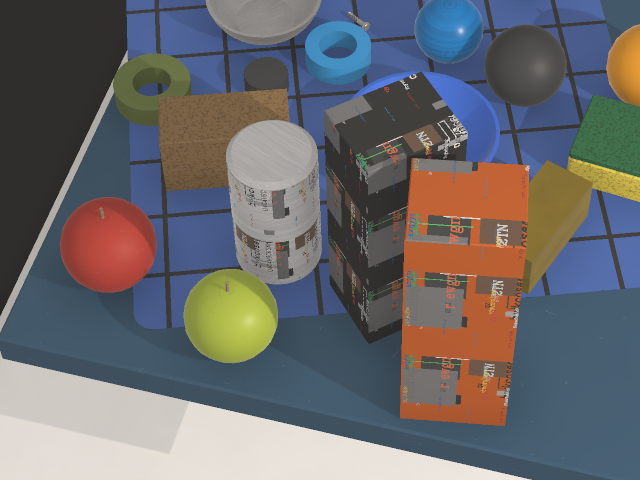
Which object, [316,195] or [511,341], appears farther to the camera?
[316,195]

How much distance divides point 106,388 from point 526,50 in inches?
33.93

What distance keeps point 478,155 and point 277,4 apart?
0.808ft

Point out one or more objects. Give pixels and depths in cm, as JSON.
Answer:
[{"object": "box", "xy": [462, 288], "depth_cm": 106.3}]

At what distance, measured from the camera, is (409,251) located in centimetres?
103.7

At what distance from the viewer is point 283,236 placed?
121.9cm

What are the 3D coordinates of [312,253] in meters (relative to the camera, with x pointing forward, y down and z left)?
(1.257, 0.010, 0.006)

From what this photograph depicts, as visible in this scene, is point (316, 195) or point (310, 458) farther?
point (310, 458)

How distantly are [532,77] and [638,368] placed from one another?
0.840ft

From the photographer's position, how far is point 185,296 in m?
1.267

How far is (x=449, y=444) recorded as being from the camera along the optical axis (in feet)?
3.899

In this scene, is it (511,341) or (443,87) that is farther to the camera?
(443,87)

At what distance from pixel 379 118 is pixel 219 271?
0.186m

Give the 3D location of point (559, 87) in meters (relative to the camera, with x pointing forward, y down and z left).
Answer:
(1.351, -0.124, -0.194)

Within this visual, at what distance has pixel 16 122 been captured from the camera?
199.2 centimetres

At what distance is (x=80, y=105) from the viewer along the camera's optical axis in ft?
7.213

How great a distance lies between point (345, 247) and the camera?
3.906 feet

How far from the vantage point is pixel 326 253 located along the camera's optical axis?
4.226ft
